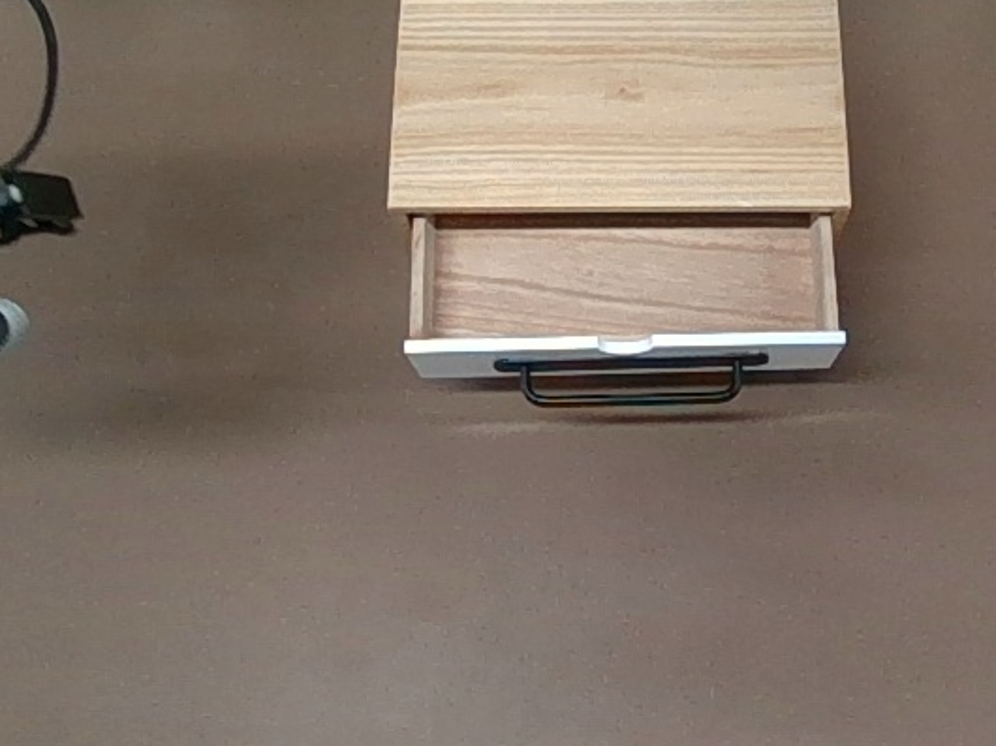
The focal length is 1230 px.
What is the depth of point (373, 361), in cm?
110.3
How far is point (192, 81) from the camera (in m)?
1.193
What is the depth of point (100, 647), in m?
1.019
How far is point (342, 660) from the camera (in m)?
1.018
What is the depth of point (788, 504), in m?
1.059
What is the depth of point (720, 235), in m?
0.997
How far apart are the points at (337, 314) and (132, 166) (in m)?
0.254
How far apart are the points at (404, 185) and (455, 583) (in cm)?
34.5
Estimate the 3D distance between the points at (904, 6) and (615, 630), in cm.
66.6
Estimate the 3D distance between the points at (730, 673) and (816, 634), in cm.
8.0
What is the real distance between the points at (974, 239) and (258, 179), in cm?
67.4
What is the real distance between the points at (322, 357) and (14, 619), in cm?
33.2
